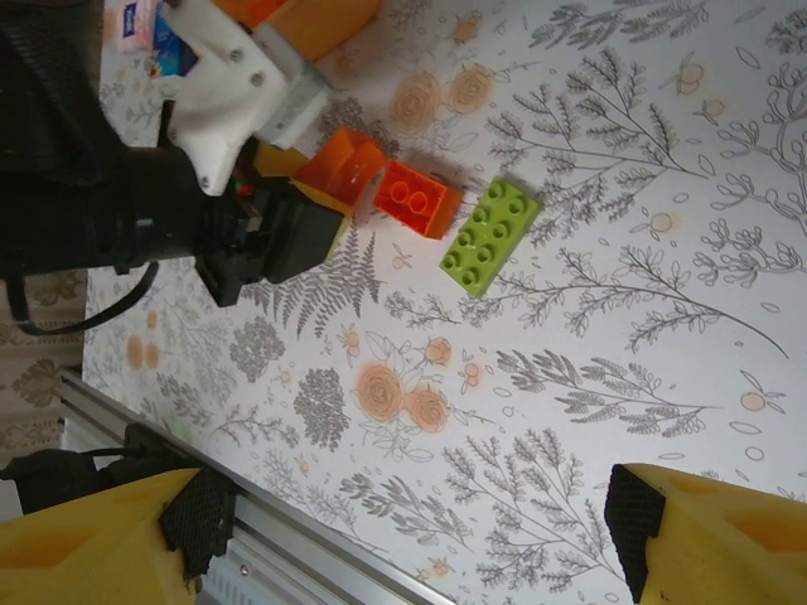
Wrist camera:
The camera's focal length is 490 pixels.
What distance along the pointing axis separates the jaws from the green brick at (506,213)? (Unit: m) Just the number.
0.198

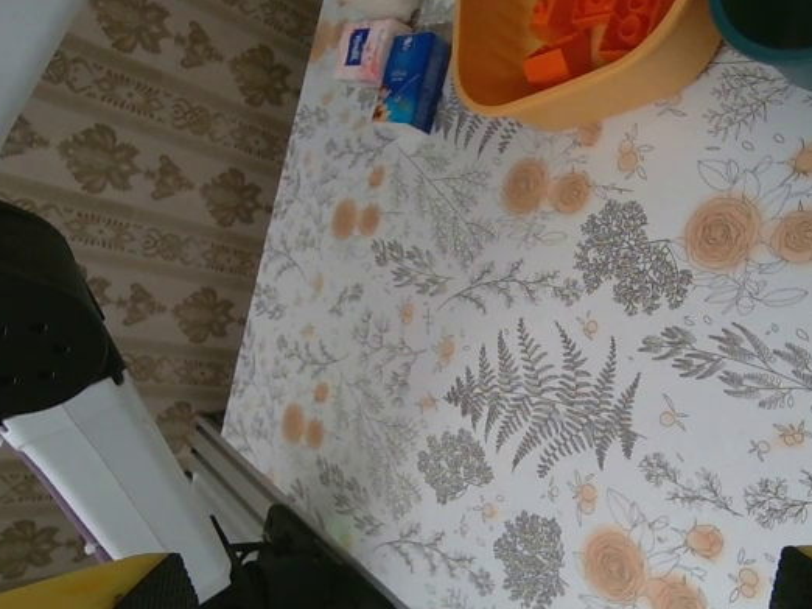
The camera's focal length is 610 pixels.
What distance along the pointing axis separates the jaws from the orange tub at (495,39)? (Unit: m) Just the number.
0.384

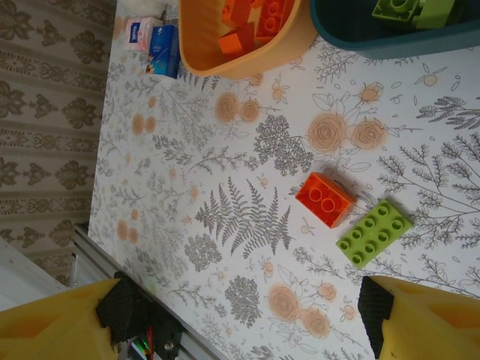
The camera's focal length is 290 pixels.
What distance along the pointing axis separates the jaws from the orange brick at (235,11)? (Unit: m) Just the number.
0.326

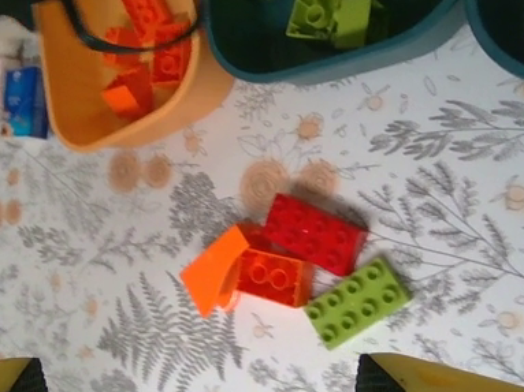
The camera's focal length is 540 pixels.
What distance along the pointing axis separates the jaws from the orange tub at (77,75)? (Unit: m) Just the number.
0.399

